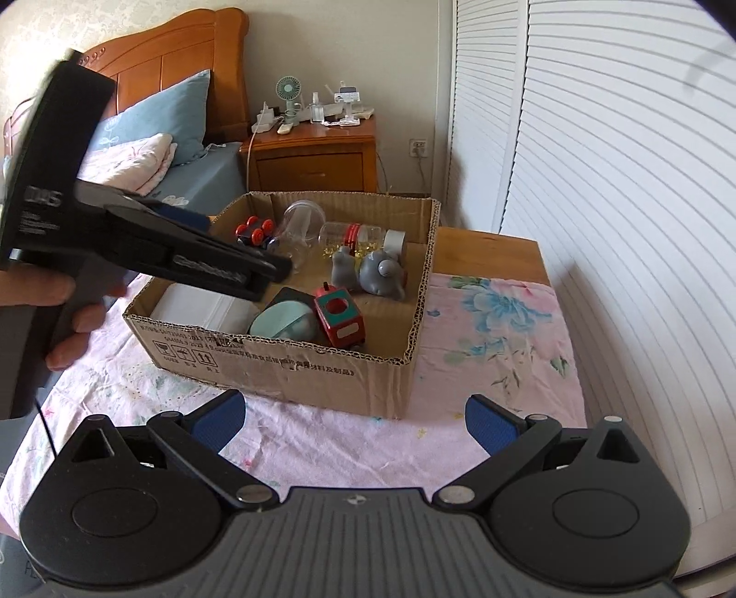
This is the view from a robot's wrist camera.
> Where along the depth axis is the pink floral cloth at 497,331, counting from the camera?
Roughly 31.8 centimeters.
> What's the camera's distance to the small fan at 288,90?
Roughly 109.1 centimeters.
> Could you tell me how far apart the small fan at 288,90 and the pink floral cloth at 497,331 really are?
Roughly 123.1 centimeters.
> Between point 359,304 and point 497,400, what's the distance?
Roughly 15.7 centimeters.
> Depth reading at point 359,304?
Roughly 33.2 centimeters.
